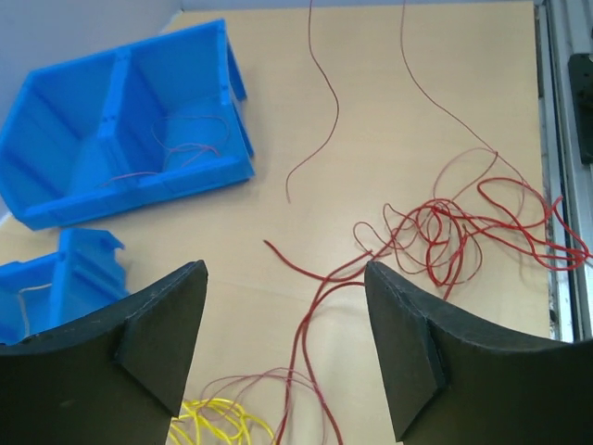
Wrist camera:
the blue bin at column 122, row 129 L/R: Left.
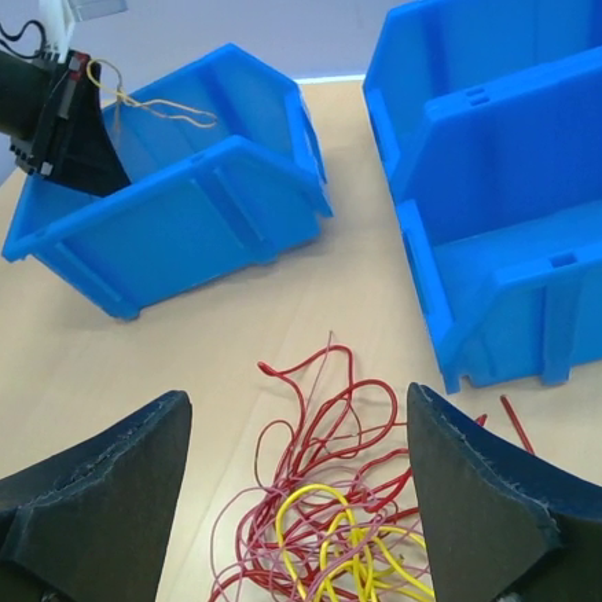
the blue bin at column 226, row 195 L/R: Left.
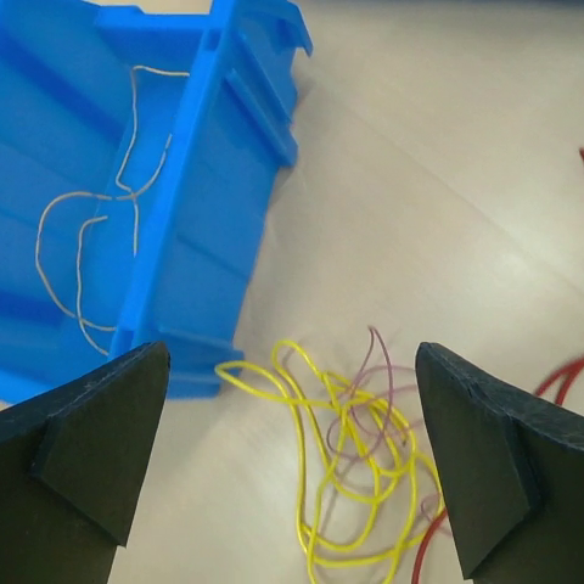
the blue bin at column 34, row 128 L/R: Left.
